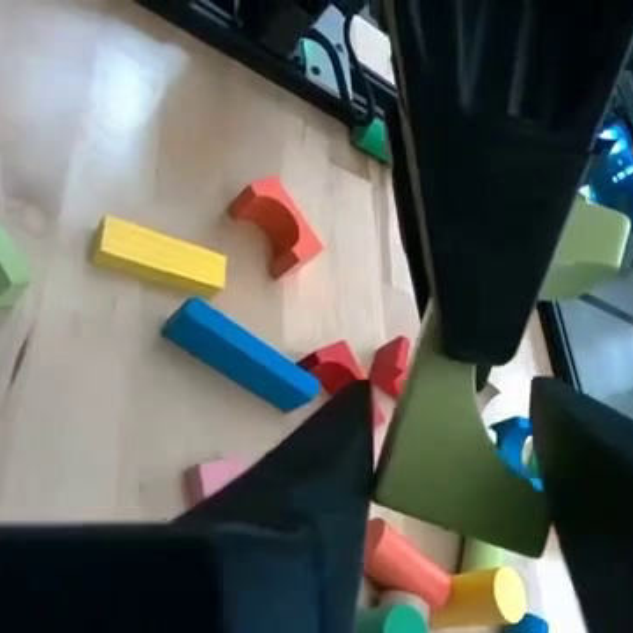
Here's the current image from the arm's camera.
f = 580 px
For a two-finger grasp, how wide is the yellow block at column 136, row 252? Answer in cm.
=> A grasp on the yellow block at column 136, row 252 requires a jaw opening of about 2.6 centimetres.
longest dimension the yellow block at column 136, row 252
Answer in cm.
=> At full length, the yellow block at column 136, row 252 measures close to 7.1 centimetres.
Guess how far the yellow block at column 136, row 252 is from the lens. Answer in cm.
=> The camera sees the yellow block at column 136, row 252 at a depth of 31.0 centimetres.
